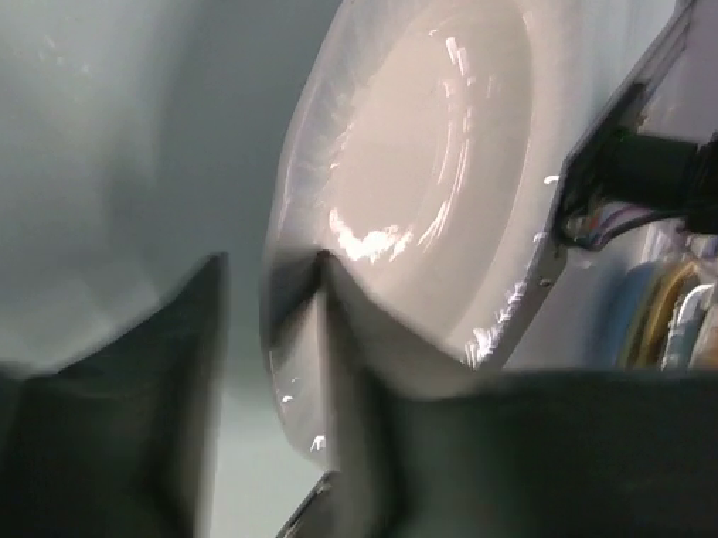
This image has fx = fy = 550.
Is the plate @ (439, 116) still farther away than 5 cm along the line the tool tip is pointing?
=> Yes
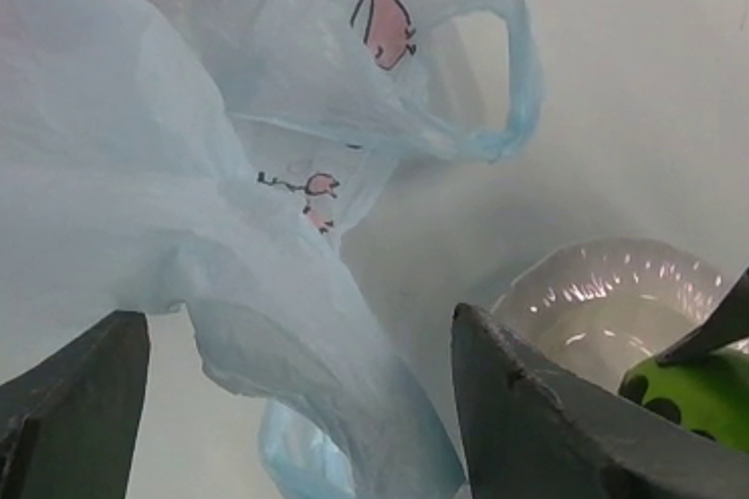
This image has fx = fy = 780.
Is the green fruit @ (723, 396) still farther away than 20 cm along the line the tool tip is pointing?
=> No
